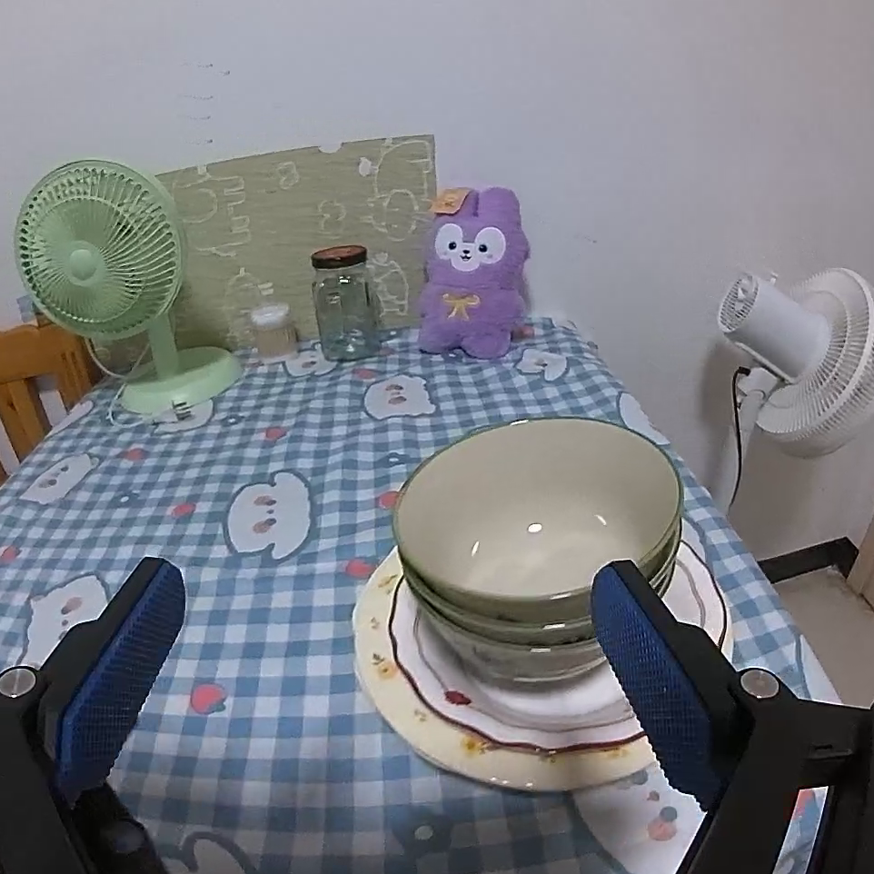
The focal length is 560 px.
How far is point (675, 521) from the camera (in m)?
0.20
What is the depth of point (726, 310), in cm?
67.9
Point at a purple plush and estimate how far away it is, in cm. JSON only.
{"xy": [479, 250], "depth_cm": 66.6}
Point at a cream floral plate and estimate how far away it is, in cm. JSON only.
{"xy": [574, 734], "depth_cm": 20.0}
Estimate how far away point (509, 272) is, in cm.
66.8
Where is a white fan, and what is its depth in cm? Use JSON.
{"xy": [822, 344], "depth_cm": 59.4}
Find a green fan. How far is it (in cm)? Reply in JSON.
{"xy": [100, 238], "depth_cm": 51.5}
